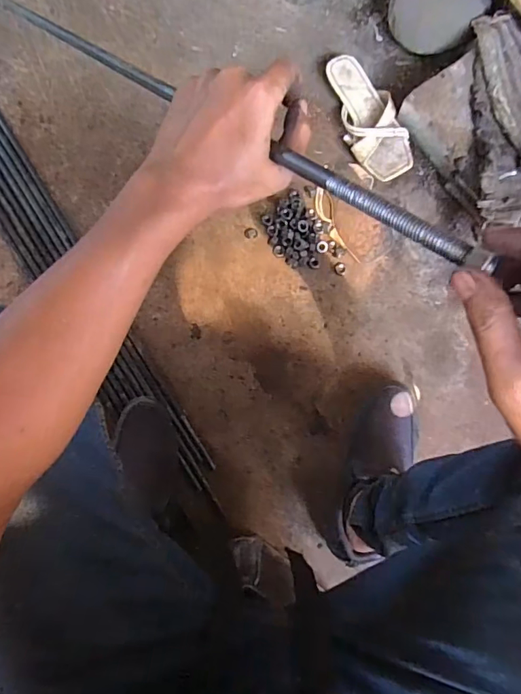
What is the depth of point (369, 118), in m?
0.799
